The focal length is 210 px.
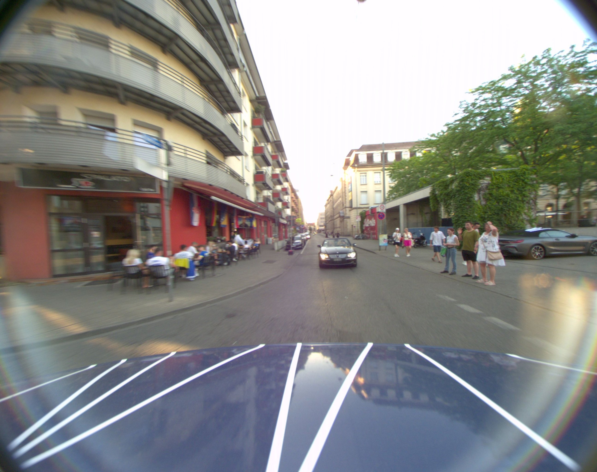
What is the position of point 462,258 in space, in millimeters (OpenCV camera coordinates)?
(5320, 653, 6849)

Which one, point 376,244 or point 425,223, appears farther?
point 376,244

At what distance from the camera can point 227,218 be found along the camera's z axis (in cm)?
1468

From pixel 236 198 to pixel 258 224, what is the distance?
9.96 meters

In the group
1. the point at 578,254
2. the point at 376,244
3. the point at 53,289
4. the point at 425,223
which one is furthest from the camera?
the point at 376,244

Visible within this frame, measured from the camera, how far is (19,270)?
7427 millimetres

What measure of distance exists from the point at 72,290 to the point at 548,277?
15630mm

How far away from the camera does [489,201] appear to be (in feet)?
42.3

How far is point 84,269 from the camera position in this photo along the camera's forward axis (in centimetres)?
784

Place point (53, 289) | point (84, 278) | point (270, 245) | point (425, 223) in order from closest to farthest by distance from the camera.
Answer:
point (53, 289)
point (84, 278)
point (425, 223)
point (270, 245)

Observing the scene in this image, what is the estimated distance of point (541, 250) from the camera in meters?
9.37

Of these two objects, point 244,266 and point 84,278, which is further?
point 244,266

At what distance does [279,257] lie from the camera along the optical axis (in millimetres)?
15363

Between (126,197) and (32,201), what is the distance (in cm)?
270

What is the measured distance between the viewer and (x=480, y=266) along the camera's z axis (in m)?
6.04

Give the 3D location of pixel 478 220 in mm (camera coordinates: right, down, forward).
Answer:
(11033, -1087, 12916)

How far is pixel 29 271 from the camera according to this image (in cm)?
741

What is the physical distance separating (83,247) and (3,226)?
10.4 feet

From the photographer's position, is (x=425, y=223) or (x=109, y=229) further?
(x=425, y=223)

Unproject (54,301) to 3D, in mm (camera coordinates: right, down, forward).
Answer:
(-6667, 1726, 5706)

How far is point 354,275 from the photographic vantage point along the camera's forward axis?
8.35 metres

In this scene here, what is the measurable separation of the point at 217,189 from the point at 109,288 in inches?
217

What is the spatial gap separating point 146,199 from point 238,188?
4.84 metres
